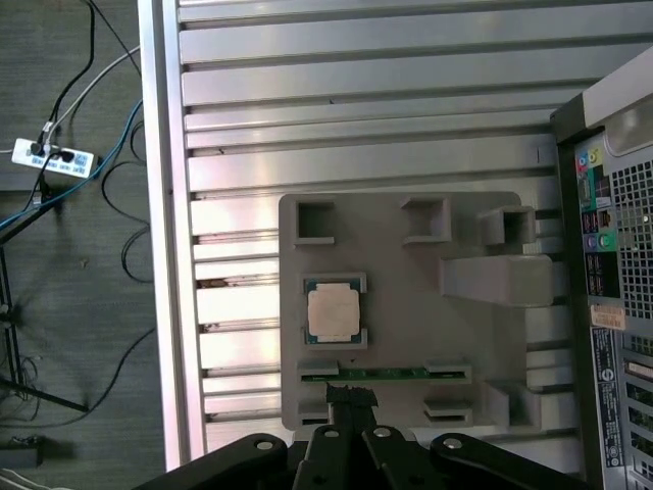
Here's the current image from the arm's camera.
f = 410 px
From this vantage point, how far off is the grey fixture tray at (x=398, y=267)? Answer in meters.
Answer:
0.357m
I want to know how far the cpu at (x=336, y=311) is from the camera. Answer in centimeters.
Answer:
34.1cm
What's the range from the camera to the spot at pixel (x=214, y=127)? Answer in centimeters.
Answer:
36.8cm
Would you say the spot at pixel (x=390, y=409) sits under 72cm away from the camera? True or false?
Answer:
true
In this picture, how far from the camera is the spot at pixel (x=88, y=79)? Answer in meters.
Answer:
1.202m
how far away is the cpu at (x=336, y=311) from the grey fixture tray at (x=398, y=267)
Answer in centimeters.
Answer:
6.8cm
